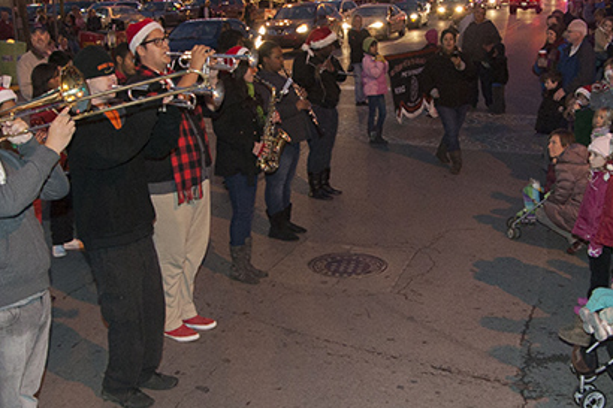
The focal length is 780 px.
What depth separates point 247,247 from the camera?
22.7 feet

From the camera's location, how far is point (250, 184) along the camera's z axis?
675cm

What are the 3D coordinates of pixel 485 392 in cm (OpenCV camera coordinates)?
(113, 118, 491)

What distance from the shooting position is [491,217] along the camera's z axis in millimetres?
8404

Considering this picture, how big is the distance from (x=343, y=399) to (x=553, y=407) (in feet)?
4.23

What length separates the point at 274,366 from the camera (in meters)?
5.40

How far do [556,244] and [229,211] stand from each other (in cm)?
370

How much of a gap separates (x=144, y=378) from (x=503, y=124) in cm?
960

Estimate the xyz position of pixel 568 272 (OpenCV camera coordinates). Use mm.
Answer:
(2334, 612, 6820)

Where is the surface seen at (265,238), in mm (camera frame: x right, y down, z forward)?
(-409, 344, 8055)

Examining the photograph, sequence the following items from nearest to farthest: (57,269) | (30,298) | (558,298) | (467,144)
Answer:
(30,298), (558,298), (57,269), (467,144)

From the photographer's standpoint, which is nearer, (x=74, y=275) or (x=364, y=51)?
(x=74, y=275)

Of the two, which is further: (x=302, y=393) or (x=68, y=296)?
(x=68, y=296)

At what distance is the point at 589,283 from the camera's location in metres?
6.30

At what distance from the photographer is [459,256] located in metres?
7.30

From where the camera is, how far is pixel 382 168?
10759 millimetres

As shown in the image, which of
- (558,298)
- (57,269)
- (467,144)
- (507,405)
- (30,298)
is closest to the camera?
(30,298)

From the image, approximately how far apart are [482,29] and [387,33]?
19.1 metres

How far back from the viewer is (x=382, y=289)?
21.7 feet

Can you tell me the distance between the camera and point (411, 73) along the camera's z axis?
1213 cm

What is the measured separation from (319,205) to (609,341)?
4845 millimetres

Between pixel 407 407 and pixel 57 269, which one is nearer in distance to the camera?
pixel 407 407

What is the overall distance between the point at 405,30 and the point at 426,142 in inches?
935
